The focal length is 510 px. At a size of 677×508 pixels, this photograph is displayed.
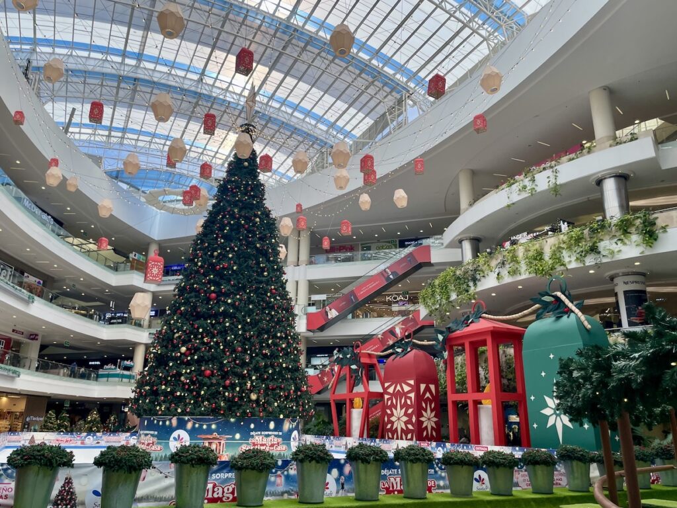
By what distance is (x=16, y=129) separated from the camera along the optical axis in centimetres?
2098

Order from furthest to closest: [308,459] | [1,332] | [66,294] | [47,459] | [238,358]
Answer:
[66,294] → [1,332] → [238,358] → [308,459] → [47,459]

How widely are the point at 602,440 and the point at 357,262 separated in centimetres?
2538

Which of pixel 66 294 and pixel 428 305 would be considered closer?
pixel 428 305

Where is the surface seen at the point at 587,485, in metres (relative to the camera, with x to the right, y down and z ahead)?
(3.59, 3.33, 7.40)

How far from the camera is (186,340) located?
31.8 feet

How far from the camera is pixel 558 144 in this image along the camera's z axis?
22812 millimetres

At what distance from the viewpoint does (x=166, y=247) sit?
1481 inches

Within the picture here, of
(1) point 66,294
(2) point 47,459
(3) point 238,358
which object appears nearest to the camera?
(2) point 47,459

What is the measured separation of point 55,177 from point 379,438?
38.1ft

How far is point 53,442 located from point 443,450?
423 inches

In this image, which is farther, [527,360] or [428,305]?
[428,305]

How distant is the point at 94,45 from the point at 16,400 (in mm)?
18960

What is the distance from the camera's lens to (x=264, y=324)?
1023 centimetres

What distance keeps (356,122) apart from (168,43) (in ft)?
36.8

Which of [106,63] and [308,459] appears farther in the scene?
[106,63]

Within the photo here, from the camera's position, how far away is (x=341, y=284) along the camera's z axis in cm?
3403

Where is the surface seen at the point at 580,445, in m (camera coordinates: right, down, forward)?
(4.06, 3.20, 8.59)

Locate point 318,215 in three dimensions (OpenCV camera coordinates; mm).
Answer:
(-1225, -2309, 31156)

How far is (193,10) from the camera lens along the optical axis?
24.0 m

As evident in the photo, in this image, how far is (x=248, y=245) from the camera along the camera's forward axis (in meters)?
10.8

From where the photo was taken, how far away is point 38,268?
2881cm

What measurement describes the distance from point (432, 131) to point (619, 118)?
7.63m
